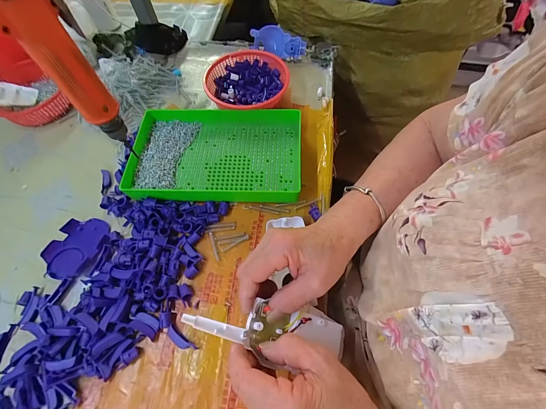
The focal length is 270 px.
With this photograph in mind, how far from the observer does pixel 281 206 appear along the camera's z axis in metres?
0.383

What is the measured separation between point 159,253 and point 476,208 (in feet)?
1.088

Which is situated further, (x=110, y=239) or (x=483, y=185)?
(x=110, y=239)

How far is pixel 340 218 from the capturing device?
0.960ft

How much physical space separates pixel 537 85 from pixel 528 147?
0.155ft

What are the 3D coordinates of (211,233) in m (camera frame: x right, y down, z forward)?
(-0.082, 0.039, 0.367)

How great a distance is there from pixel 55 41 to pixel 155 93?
0.295 m

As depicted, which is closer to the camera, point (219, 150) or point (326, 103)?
point (219, 150)

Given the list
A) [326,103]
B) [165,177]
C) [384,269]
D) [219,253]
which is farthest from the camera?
[326,103]

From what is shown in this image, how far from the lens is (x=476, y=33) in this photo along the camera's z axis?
1.632ft

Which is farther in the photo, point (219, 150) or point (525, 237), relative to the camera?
point (219, 150)

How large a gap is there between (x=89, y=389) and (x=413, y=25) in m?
0.710

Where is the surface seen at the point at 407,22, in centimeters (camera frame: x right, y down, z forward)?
(23.6, -32.2, 48.3)

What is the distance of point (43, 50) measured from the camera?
0.205 m

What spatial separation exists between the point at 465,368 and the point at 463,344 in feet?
0.049

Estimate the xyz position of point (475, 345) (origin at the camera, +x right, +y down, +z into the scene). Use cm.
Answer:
(12.9, 8.9, 17.4)

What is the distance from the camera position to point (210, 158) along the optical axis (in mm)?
414

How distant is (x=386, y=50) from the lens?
54.3 cm

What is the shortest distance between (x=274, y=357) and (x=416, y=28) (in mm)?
576

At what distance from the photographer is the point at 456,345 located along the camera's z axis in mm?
184

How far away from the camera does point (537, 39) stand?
21.7 centimetres

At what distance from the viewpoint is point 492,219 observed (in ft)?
0.603

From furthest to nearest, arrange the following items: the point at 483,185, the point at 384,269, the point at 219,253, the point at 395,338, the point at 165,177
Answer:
the point at 165,177 → the point at 219,253 → the point at 384,269 → the point at 395,338 → the point at 483,185
